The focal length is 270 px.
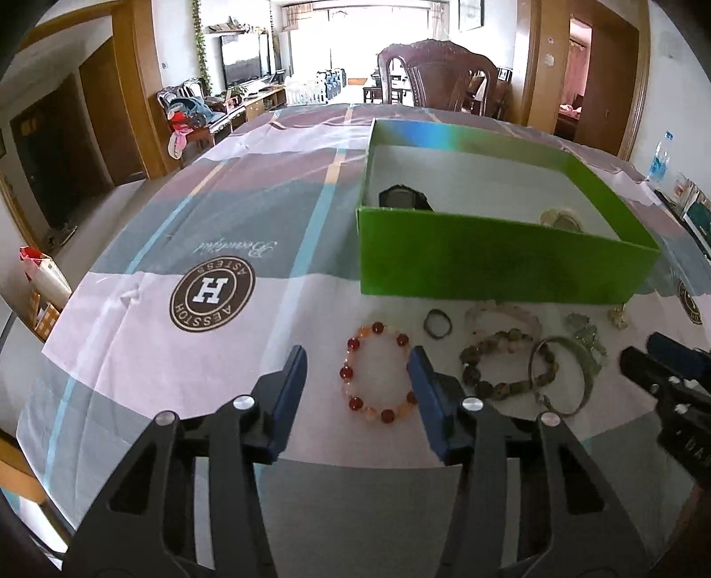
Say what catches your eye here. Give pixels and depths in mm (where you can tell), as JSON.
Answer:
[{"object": "green box", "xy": [489, 262], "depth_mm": 160}, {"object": "black watch", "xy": [404, 198], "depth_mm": 240}, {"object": "pale bead bracelet", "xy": [504, 309]}, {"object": "metal bangle", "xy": [560, 375]}, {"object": "round brown emblem", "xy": [213, 293], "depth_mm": 204}, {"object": "pale watch", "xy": [560, 219], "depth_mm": 217}]

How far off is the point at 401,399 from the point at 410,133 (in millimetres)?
281

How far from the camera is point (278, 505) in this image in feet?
0.340

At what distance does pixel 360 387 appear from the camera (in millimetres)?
152

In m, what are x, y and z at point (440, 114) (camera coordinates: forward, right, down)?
(0.581, 0.215, -0.429)

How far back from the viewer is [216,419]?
63 millimetres

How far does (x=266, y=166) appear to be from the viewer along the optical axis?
0.362 m

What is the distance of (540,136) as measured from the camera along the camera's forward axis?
52.0 centimetres

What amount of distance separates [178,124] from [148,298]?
2.966m

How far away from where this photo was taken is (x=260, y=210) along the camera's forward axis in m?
0.281

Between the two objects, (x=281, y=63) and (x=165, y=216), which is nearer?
(x=165, y=216)

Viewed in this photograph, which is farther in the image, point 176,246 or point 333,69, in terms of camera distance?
point 333,69

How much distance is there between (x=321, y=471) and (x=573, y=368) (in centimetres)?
18.3

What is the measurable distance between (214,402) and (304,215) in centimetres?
19.5

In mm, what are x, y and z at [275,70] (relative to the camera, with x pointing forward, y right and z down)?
(3985, -1570, -4115)

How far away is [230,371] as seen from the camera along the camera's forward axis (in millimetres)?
158

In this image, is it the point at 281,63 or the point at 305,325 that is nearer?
the point at 305,325

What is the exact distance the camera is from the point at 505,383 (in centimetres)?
14.6
